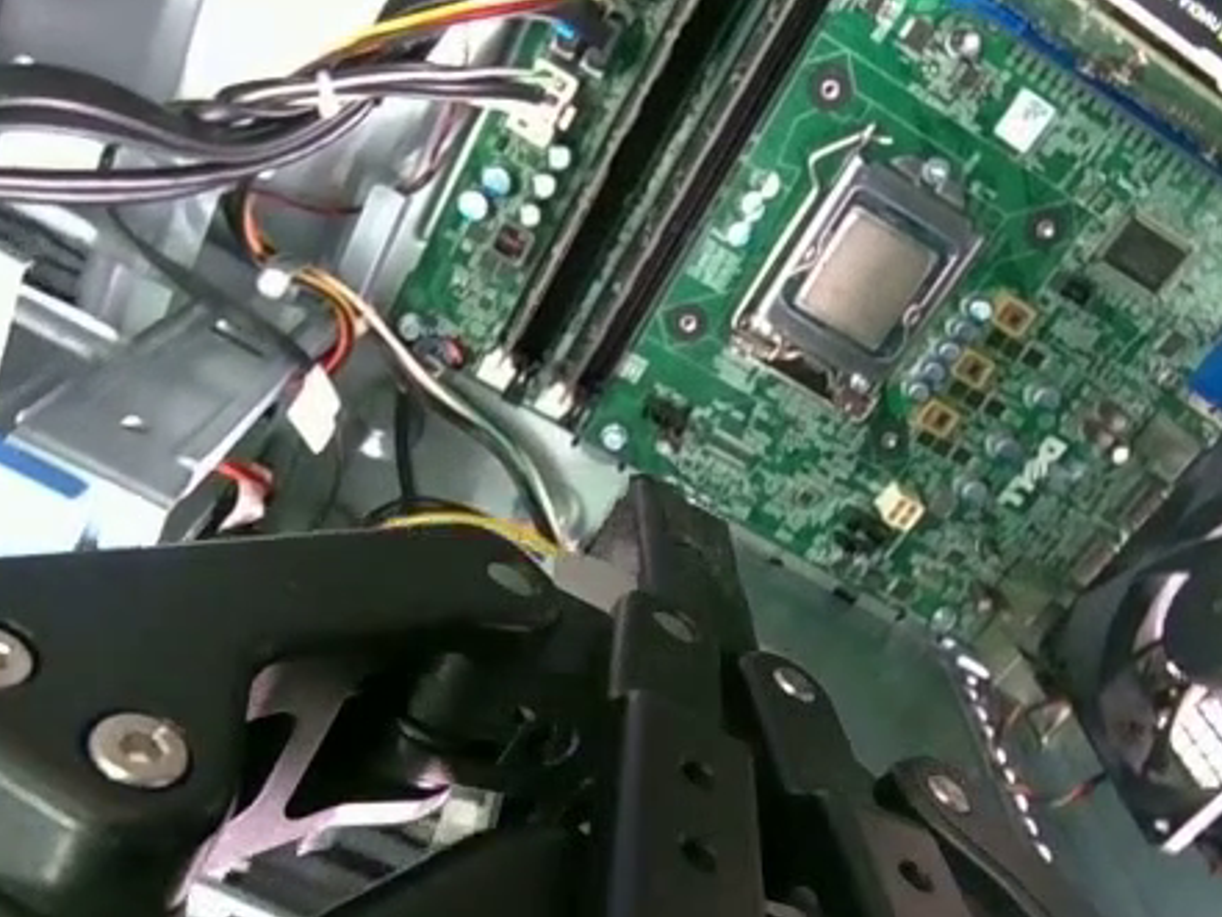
Input: If the green motherboard at (921,283) must leave the photo by the nearest side, which way does it travel, left or right?
Output: right
Input: Mirror this picture across its vertical midline: is the CPU socket now left or right of centre?
Output: left
